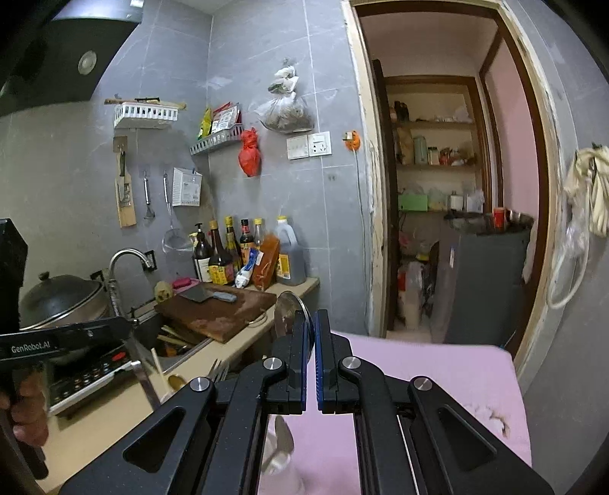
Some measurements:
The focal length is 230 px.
> If I'm looking through this camera, how far away is pixel [252, 82]?
~31.2 inches
> Is pixel [156, 308] out past 20 inches from the camera?
yes
> Depth difference? pixel [244, 155] vs. pixel [451, 388].
~19.8 inches
